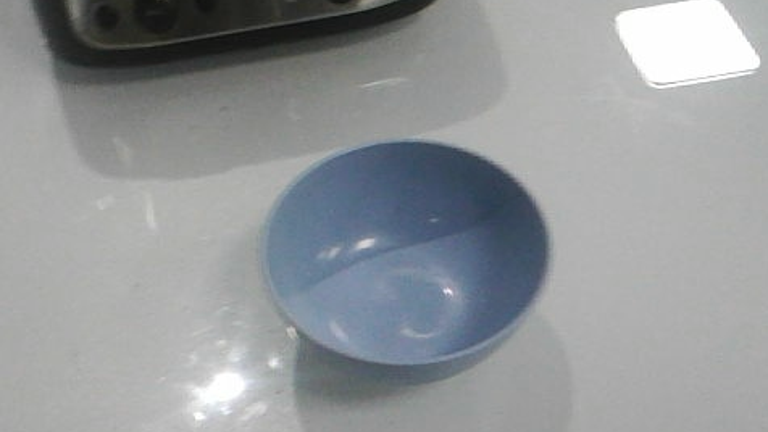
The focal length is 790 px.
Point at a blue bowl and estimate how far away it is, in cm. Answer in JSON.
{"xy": [407, 252], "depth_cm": 42.7}
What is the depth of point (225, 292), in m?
0.428
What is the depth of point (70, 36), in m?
0.496
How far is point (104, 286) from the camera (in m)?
0.435
